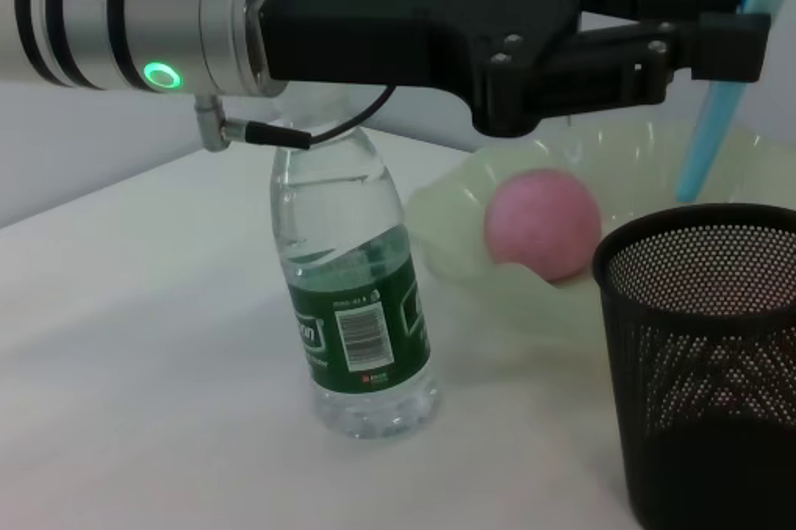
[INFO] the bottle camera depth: 0.42 meters.
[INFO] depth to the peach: 0.52 meters.
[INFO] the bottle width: 0.06 meters.
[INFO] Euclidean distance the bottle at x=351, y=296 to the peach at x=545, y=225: 0.15 meters.
